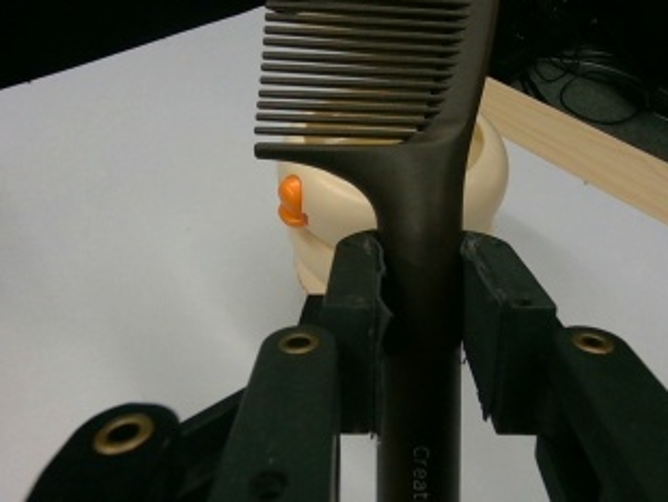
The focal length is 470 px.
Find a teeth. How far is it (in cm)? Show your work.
Location: (363, 39)
Endpoints: (263, 62), (453, 62)
Apparent size = 453 - 263 = 190 px
True size: about 4.1 cm
Distance = focal length * true size / apparent size = 470 * 4.1 / 190 = 10.1 cm
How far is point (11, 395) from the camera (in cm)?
22.5
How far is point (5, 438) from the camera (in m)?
0.212
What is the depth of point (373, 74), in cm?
9.7
